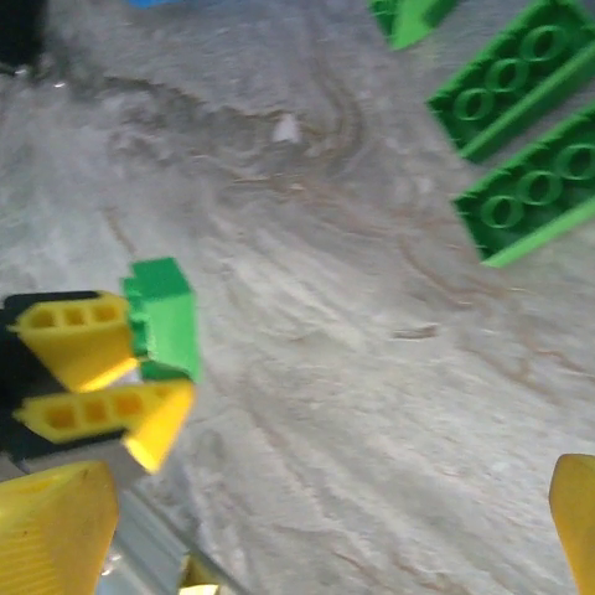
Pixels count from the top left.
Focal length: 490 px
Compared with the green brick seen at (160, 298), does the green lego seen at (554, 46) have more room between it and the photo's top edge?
No
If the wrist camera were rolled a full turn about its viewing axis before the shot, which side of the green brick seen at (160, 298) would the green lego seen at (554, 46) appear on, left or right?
Right
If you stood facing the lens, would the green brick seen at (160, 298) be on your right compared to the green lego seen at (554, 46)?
Yes
